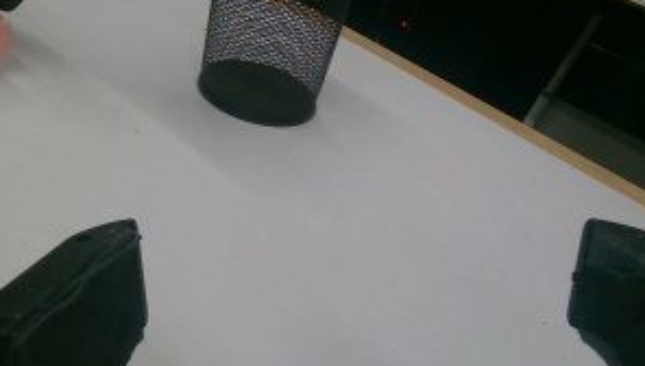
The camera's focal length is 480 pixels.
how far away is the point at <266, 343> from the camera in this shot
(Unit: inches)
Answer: The camera is 7 in from the point at <266, 343>.
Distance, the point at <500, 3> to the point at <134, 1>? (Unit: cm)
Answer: roughly 149 cm
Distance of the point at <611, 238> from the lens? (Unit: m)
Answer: The camera is 0.08 m from the point at <611, 238>.
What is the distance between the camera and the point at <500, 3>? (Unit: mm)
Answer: Depth: 1618 mm.
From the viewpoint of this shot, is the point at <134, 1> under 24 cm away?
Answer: no
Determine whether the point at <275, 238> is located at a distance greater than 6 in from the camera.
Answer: yes
